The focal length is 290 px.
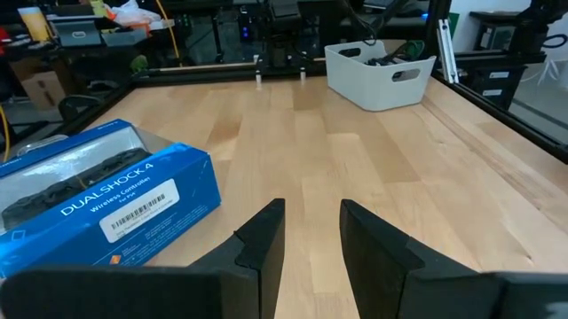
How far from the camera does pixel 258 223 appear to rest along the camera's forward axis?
0.081 meters

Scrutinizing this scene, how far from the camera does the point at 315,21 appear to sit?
1.070m

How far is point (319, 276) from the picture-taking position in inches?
9.48

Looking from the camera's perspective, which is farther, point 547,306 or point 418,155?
point 418,155

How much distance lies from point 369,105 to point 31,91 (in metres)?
3.795

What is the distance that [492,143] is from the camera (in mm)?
405

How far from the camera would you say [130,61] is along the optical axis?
262.3cm

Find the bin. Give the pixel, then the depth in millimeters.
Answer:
(382, 80), 468 millimeters

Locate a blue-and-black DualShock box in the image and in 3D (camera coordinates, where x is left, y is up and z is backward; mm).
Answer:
[98, 208], at (149, -37, -225)

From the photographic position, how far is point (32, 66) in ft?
9.535

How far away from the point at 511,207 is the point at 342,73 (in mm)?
358

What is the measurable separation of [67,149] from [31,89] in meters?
3.653

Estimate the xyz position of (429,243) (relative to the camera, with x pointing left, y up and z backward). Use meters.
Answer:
(-0.131, -0.075, -0.264)

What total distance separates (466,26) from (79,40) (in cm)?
337.7

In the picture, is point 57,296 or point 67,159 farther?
point 67,159

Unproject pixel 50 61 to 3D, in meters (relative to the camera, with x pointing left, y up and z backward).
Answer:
(2.369, 1.012, -2.847)

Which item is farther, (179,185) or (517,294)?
(179,185)

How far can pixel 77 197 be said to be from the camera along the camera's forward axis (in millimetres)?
238

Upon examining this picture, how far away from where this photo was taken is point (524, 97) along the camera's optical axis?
250.2 cm
